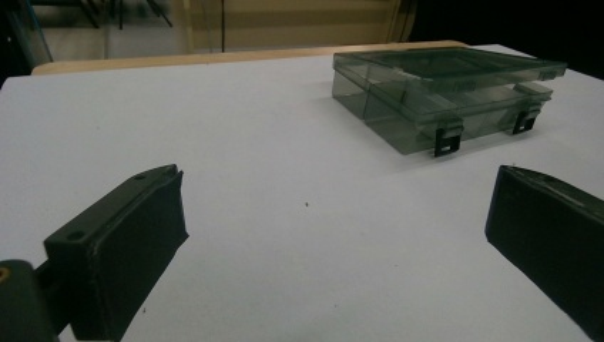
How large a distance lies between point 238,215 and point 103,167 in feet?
0.372

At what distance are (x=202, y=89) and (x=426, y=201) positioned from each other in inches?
10.19

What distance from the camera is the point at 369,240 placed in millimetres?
196

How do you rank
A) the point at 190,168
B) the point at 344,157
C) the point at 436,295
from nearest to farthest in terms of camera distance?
1. the point at 436,295
2. the point at 190,168
3. the point at 344,157

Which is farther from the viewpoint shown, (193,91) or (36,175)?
(193,91)

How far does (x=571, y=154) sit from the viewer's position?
0.306 meters

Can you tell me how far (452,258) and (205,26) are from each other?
1.603m

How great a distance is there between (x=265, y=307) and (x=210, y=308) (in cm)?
2.7

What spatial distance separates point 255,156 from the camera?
255 millimetres

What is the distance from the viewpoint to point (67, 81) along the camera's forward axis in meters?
0.326

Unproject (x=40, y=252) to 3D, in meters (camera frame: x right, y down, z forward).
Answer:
(-0.143, 0.045, 0.167)

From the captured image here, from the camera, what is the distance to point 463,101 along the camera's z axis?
0.306 metres

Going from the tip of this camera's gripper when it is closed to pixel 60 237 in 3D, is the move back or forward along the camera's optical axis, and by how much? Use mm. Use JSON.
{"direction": "back", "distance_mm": 55}

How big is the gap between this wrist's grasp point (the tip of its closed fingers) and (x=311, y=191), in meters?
0.117

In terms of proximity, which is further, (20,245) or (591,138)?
(591,138)

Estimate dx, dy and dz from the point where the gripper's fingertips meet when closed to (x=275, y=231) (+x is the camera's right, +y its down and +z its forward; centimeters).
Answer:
(-2.6, 3.6, 8.3)

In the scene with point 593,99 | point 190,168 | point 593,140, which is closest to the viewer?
point 190,168

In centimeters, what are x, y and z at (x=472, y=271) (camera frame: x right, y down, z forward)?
(10.2, 6.0, 18.4)

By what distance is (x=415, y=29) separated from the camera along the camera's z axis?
1.527 metres

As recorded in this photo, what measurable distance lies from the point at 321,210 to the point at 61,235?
0.168 metres

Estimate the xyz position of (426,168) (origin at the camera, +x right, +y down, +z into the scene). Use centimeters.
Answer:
(10.7, -0.2, 26.3)

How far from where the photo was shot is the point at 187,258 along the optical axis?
0.173m

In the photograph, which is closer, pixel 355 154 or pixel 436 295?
pixel 436 295

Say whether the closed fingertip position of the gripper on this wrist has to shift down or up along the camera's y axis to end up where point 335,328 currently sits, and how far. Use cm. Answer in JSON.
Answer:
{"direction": "down", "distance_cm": 7.5}

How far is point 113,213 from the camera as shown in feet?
0.213

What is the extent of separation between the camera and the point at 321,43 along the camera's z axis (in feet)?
6.005

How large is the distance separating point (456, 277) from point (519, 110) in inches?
8.66
